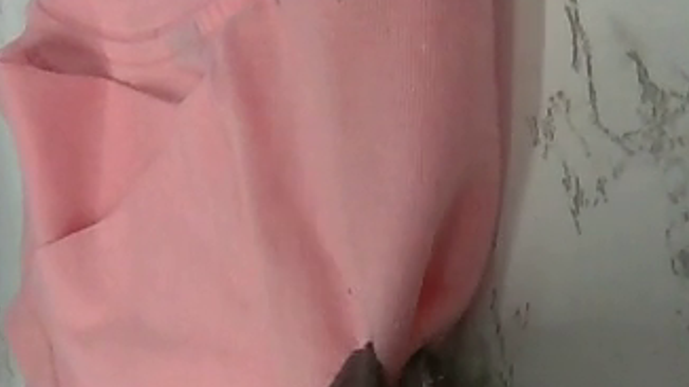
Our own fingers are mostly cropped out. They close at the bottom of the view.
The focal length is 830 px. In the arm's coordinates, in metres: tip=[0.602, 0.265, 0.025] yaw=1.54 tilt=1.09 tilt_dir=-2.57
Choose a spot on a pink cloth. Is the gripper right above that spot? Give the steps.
Pink cloth: pixel (256, 130)
Spot straight below the gripper: (428, 363)
Offset right in the picture: about -0.039 m
Offset up in the picture: about 0.046 m
Picture right, in the arm's axes = (cos(yaw), sin(yaw)) = (cos(1.54), sin(1.54)) = (0.031, 1.000)
Picture up, in the arm's axes = (-sin(yaw), cos(yaw)) = (-1.000, 0.031)
Move = offset right * picture right + offset up * picture up = -0.039 * (0.031, 1.000) + 0.046 * (-1.000, 0.031) = (-0.047, -0.038) m
New position = tip + move = (0.602, 0.265) + (-0.047, -0.038) = (0.555, 0.227) m
Length of the move = sqrt((-0.047)^2 + (-0.038)^2) = 0.060 m
Lined up (within 0.02 m)? 0.060 >= 0.02, so no
